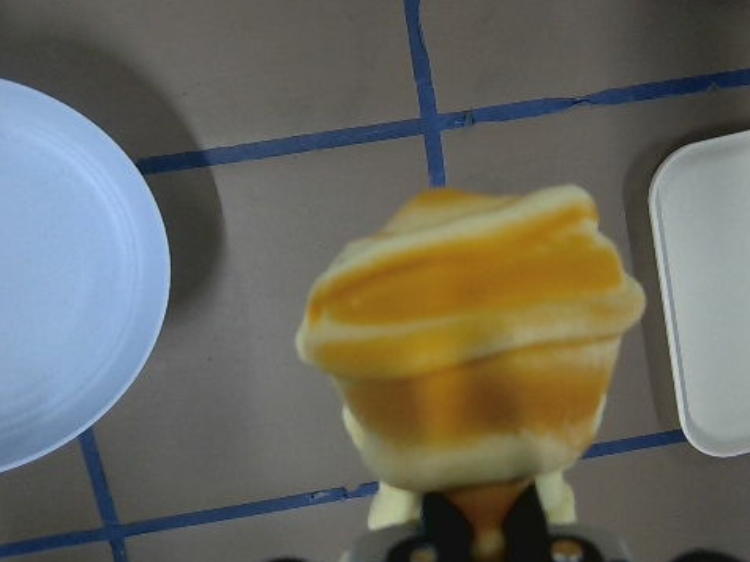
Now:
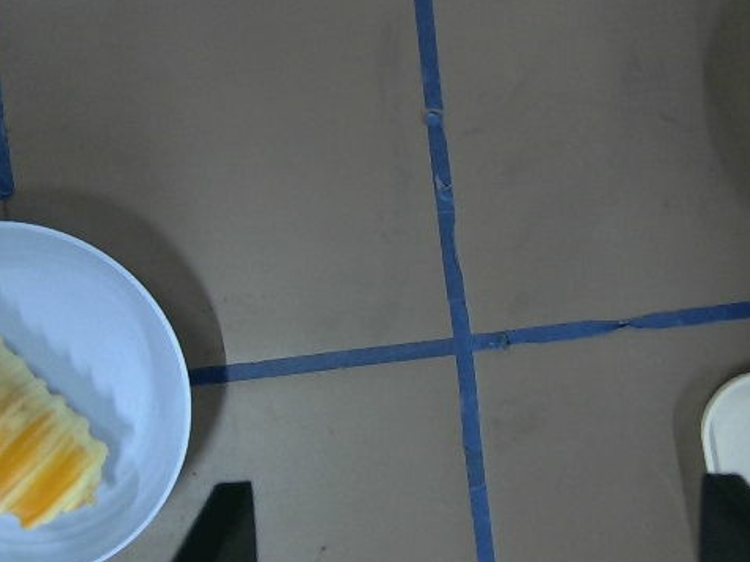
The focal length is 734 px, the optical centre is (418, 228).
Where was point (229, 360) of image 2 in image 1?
[205, 145]
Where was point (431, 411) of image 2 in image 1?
[402, 188]
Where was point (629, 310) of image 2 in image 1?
[585, 86]
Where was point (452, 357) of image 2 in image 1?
[420, 136]
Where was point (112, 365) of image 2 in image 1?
[91, 153]
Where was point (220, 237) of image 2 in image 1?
[187, 22]
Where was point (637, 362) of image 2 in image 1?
[591, 136]
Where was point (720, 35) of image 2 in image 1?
out of view
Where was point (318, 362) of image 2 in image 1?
[292, 144]
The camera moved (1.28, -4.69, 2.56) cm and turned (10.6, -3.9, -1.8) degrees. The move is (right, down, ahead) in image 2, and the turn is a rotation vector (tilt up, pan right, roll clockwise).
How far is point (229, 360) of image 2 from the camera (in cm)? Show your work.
Match in image 1: (205, 145)
Lens distortion: small
Corrected for the turn = (205, 145) rotated by (-10.6, 3.9, 1.8) degrees = (260, 276)
Disparity in y = 276 − 360 = -84 px
Pixels from centre = 276 − 228 = 48 px
Depth = (focal length × move down − pixels from centre × move ahead) ÷ disparity = (734 × (-4.69) − 48 × 2.56) ÷ (-84) = (-3442.46 − 122.88) ÷ (-84) = -3565.34 ÷ (-84) = 42.4 cm
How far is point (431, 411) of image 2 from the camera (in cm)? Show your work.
Match in image 1: (402, 188)
Lens distortion: small
Corrected for the turn = (402, 188) rotated by (-10.6, 3.9, 1.8) degrees = (451, 325)
Disparity in y = 325 − 411 = -86 px
Pixels from centre = 325 − 228 = 97 px
Depth = (focal length × move down − pixels from centre × move ahead) ÷ disparity = (734 × (-4.69) − 97 × 2.56) ÷ (-86) = (-3442.46 − 248.32) ÷ (-86) = -3690.78 ÷ (-86) = 42.9 cm
